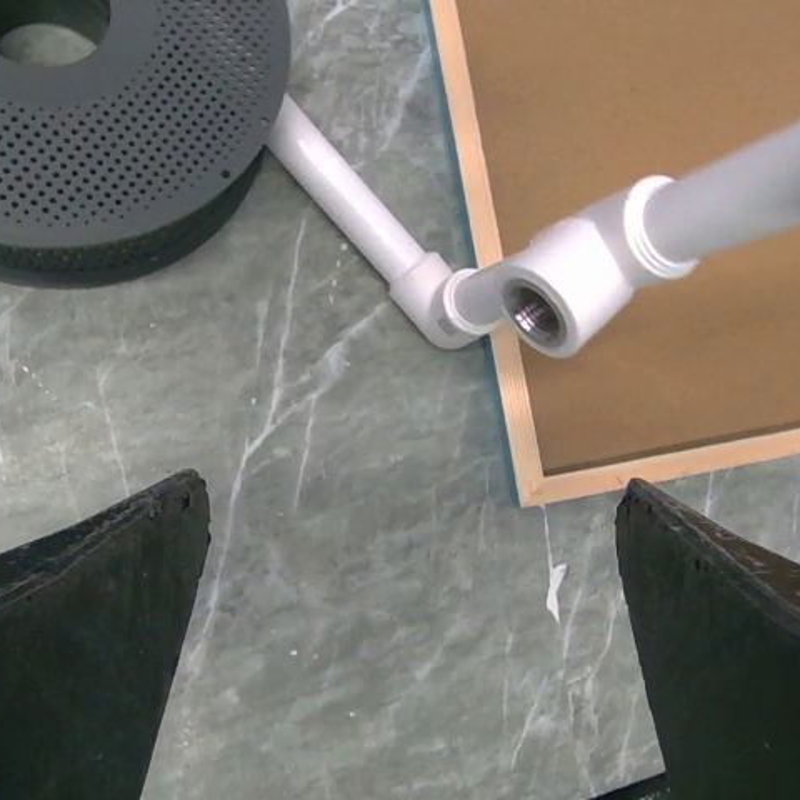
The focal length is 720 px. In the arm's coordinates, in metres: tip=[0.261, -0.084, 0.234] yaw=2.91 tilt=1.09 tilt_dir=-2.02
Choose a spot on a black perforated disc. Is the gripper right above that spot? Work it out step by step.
Black perforated disc: pixel (57, 175)
Where the gripper would land: (252, 504)
Error right in the picture ≈ -0.091 m
Error up in the picture ≈ 0.121 m
Picture right, in the arm's axes = (cos(yaw), sin(yaw)) = (cos(2.91), sin(2.91)) = (-0.973, 0.230)
Picture up, in the arm's axes = (-sin(yaw), cos(yaw)) = (-0.230, -0.973)
Move = error right * picture right + error up * picture up = -0.091 * (-0.973, 0.230) + 0.121 * (-0.230, -0.973) = (0.061, -0.139) m
New position = tip + move = (0.261, -0.084) + (0.061, -0.139) = (0.322, -0.223) m
Length of the move = sqrt(0.061^2 + (-0.139)^2) = 0.152 m
Lined up (within 0.02 m)? 0.152 >= 0.02, so no
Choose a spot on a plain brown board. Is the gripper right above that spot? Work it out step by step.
Plain brown board: pixel (627, 87)
Where the gripper would land: (252, 504)
Error right in the picture ≈ 0.205 m
Error up in the picture ≈ 0.257 m
Picture right, in the arm's axes = (cos(yaw), sin(yaw)) = (cos(2.91), sin(2.91)) = (-0.973, 0.230)
Picture up, in the arm's axes = (-sin(yaw), cos(yaw)) = (-0.230, -0.973)
Move = error right * picture right + error up * picture up = 0.205 * (-0.973, 0.230) + 0.257 * (-0.230, -0.973) = (-0.259, -0.203) m
New position = tip + move = (0.261, -0.084) + (-0.259, -0.203) = (0.002, -0.287) m
Length of the move = sqrt((-0.259)^2 + (-0.203)^2) = 0.329 m
Lined up (within 0.02 m)? 0.329 >= 0.02, so no
